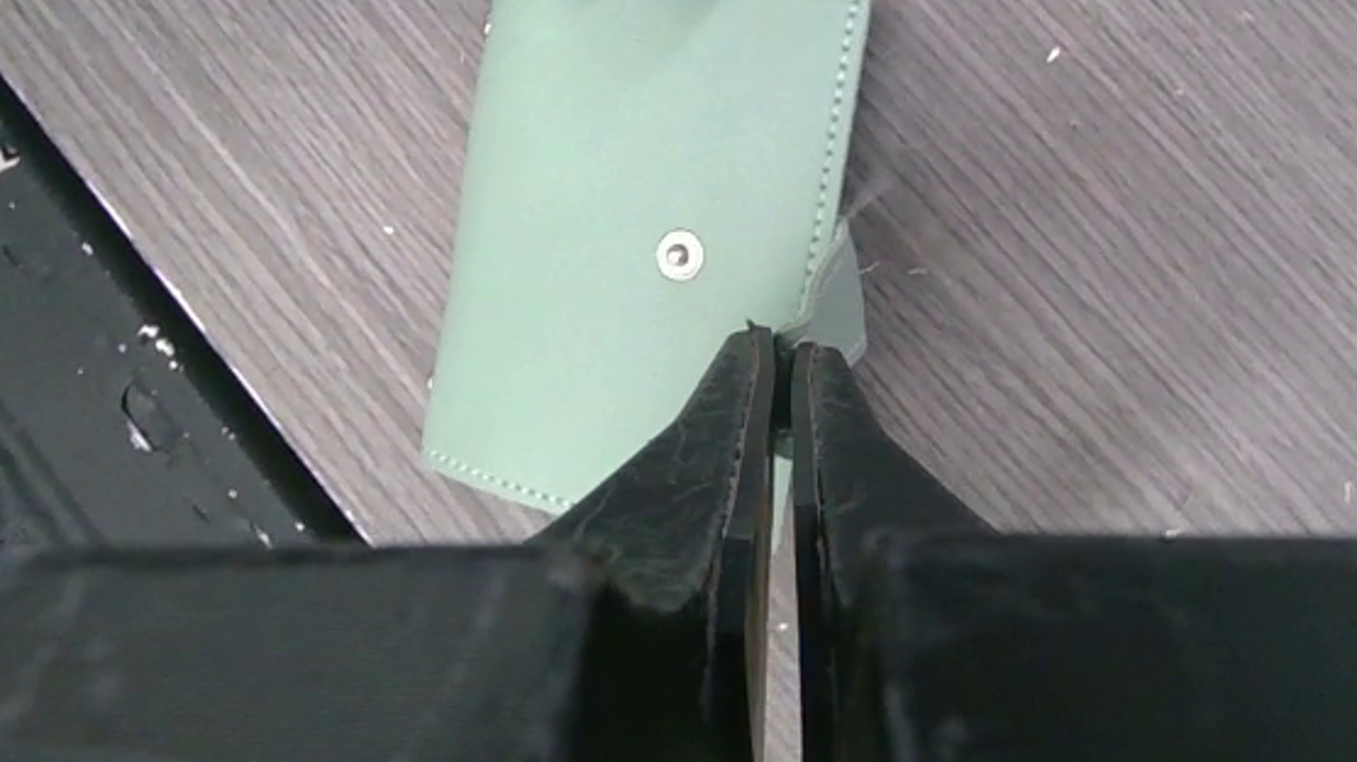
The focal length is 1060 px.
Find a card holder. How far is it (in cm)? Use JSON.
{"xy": [655, 235], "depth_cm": 18.8}
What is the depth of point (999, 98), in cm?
20.6
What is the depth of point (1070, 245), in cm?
20.4
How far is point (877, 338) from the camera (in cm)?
20.8
